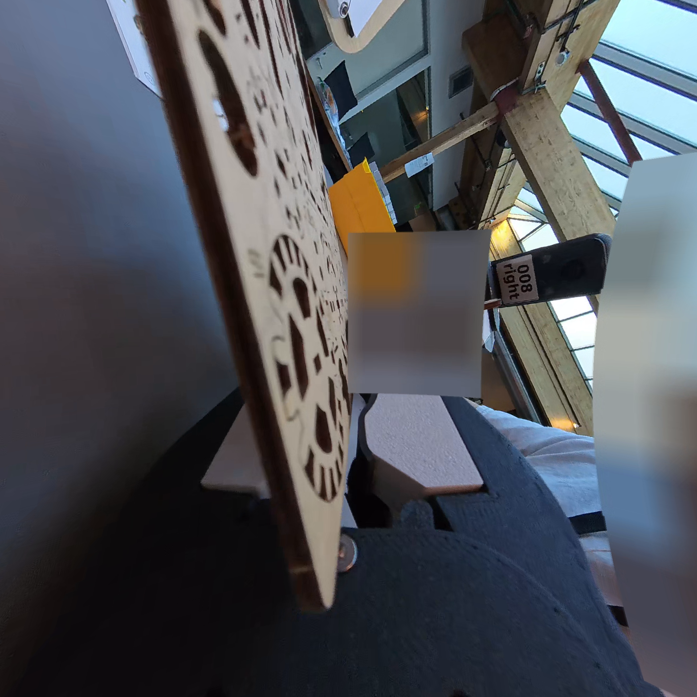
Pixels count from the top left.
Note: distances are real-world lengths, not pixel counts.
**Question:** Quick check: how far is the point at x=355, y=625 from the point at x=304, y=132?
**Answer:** 12.0 centimetres

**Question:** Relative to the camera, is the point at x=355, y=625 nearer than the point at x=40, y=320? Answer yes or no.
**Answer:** yes

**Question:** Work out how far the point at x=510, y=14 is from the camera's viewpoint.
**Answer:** 386.2 centimetres

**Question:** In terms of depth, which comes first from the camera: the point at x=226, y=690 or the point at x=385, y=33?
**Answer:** the point at x=226, y=690

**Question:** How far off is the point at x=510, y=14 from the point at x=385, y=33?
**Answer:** 166.3 centimetres

